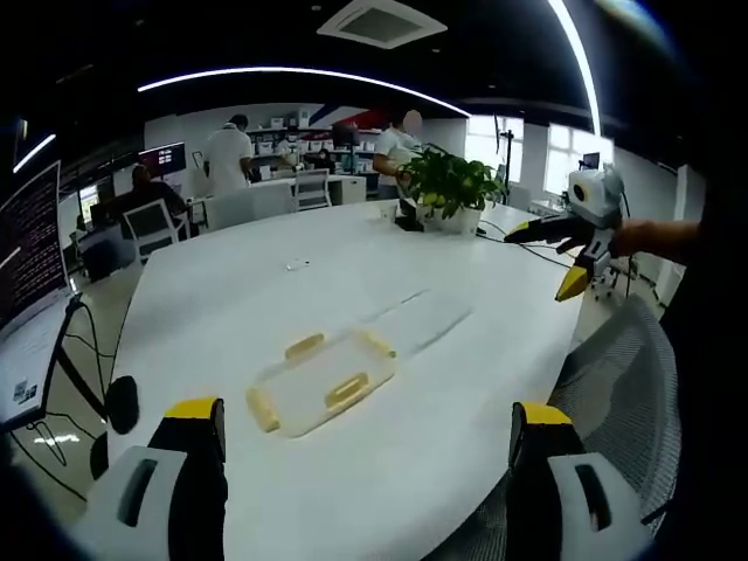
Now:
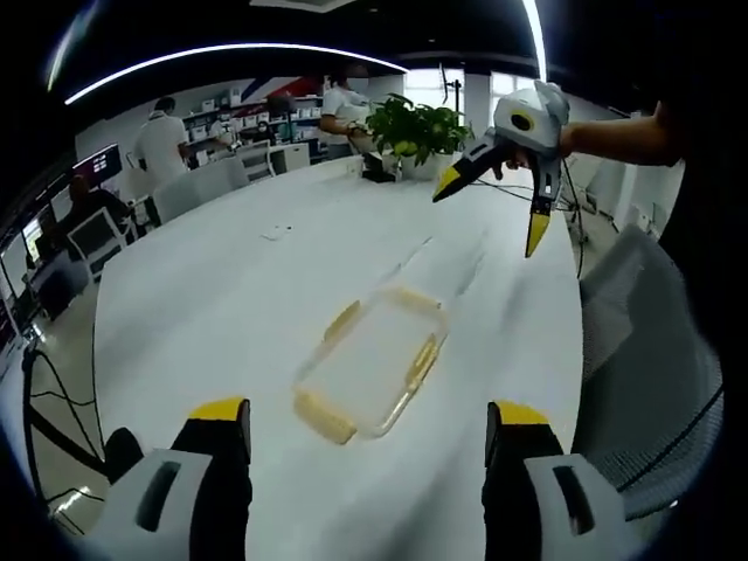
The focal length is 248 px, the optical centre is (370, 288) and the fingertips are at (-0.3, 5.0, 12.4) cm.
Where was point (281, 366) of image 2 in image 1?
[251, 367]
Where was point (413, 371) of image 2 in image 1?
[332, 397]
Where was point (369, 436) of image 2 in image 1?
[288, 435]
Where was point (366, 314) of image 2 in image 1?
[329, 348]
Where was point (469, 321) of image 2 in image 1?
[417, 374]
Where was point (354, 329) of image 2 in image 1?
[316, 356]
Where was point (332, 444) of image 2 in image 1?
[259, 430]
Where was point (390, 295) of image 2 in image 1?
[358, 336]
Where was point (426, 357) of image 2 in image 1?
[350, 389]
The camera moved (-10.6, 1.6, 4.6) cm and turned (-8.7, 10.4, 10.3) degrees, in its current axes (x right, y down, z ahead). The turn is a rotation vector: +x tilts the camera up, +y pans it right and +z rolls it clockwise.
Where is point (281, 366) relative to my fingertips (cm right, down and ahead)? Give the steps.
Match in image 1: (251, 367)
Lens distortion: too large to triangulate
Depth: about 24.5 cm
Right of the camera: about -9.6 cm
Down from the camera: about 8.3 cm
From the fingertips = (right, down, depth) - fingertips = (-9.6, 8.3, 24.5) - (-0.3, 5.0, 12.4) = (-9.3, 3.3, 12.1) cm
Between the fingers? no
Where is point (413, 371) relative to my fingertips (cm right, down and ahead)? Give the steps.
Match in image 1: (332, 397)
Lens distortion: small
Without the rotation = (332, 397) rotated by (8.7, -10.4, -10.3) degrees = (305, 367)
Parallax in x = 305 - 413 = -108 px
Pixels from centre = 305 - 370 = -65 px
Depth = (focal length * move right - pixels from centre * move ahead) / parallax = (248 * (-10.6) - (-65) * 4.6) / (-108) = (-2628.8 - (-299)) / (-108) = -2329.8 / (-108) = 21.6 cm
Right of the camera: about 3.9 cm
Down from the camera: about 7.5 cm
From the fingertips = (right, down, depth) - fingertips = (3.9, 7.5, 21.6) - (-0.3, 5.0, 12.4) = (4.2, 2.5, 9.2) cm
Between the fingers? no
